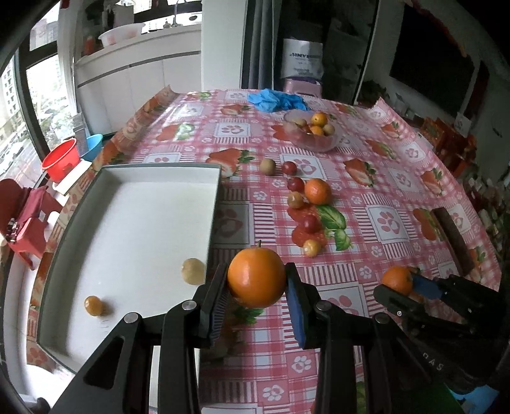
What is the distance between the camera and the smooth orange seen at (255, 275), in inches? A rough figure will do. Approx. 4 inches.
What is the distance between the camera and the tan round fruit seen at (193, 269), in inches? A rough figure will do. Approx. 7 inches.
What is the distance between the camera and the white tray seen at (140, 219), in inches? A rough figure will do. Approx. 9 inches.
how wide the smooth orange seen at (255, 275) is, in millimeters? Approx. 31 millimeters.
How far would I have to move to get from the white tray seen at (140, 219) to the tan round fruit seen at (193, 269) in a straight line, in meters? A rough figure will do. Approx. 0.12 meters.
